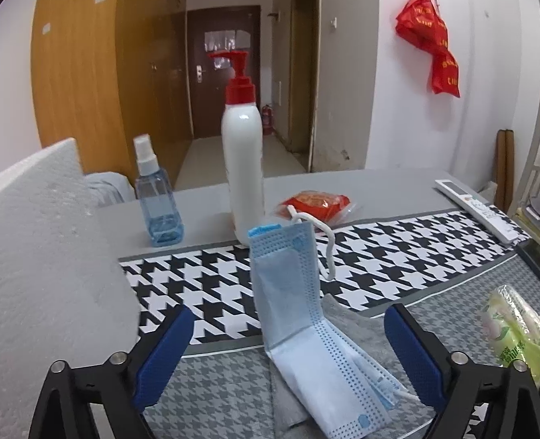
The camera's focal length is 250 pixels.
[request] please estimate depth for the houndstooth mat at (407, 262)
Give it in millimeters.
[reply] 237 mm
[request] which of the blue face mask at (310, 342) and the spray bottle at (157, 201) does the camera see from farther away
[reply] the spray bottle
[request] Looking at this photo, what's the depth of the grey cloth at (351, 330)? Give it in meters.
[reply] 0.156 m
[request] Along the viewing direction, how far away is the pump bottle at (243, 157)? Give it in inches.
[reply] 8.5 in
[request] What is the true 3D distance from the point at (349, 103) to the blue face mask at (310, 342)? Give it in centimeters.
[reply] 149.5 cm
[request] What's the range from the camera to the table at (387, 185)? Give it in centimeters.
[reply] 39.0 cm
